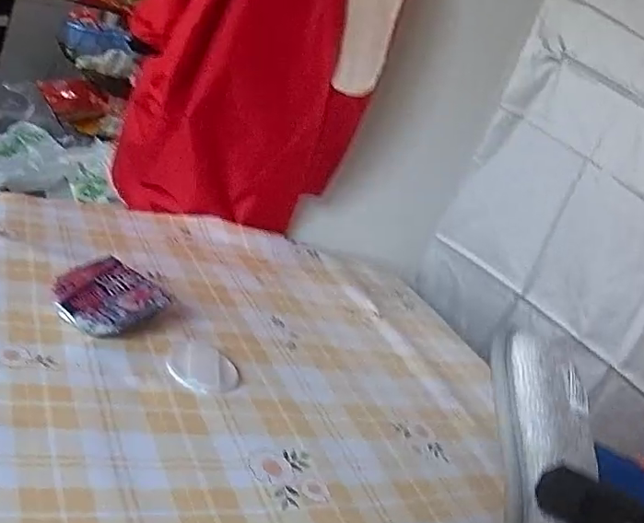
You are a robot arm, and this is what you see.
Q: Is point x=566, y=52 less than 70 inches out from the lens?
A: yep
Q: Is point x=275, y=47 less than 40 inches out from the lens?
A: yep
Q: Is point x=251, y=315 less than 20 inches out from the lens?
A: nope
Q: Is point x=506, y=160 less than 90 inches out from the lens?
A: yep
Q: Is point x=91, y=48 less than 100 inches out from the lens?
A: yep
Q: Is point x=109, y=303 less than 10 inches out from the lens?
A: nope
